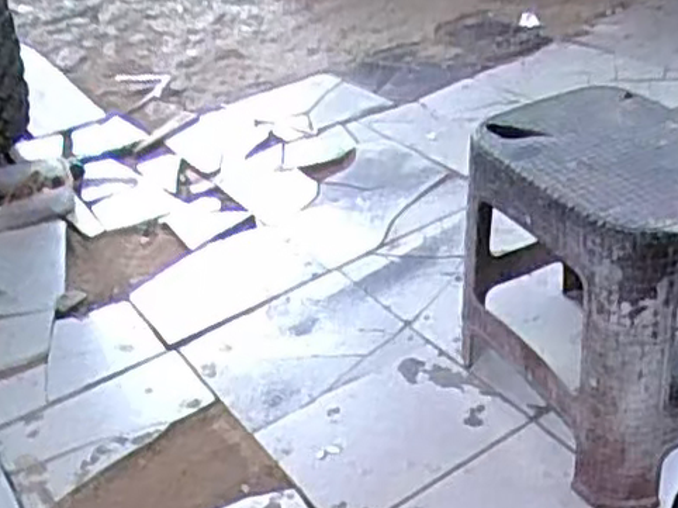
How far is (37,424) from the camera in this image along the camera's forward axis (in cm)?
108.3

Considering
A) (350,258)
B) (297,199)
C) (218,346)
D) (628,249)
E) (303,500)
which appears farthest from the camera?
(297,199)

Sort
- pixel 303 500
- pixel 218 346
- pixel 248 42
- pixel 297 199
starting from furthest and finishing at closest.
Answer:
pixel 248 42 > pixel 297 199 > pixel 218 346 > pixel 303 500

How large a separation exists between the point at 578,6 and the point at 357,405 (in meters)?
1.256

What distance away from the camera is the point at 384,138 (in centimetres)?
158.3

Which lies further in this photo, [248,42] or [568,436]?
[248,42]

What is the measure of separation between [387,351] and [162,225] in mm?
495

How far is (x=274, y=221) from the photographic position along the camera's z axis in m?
1.390

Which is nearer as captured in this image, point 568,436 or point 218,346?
point 568,436

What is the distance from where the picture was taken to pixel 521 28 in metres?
1.923

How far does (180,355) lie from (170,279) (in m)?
0.176

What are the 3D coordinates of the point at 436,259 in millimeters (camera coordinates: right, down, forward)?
(136, 8, 1262)

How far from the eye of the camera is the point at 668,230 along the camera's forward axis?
743 mm

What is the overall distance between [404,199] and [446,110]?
0.328 meters

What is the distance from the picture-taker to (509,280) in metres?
1.097

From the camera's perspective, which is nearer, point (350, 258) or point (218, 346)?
point (218, 346)

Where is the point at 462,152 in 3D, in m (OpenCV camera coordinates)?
(0.200, -0.164, 1.473)

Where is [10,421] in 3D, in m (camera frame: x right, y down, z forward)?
(-0.393, 0.200, 1.091)

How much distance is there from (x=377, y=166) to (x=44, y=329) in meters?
0.587

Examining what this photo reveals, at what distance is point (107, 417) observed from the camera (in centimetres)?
107.8

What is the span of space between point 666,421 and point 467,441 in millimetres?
221

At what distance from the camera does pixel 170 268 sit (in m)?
1.318

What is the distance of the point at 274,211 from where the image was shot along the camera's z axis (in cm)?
142.1
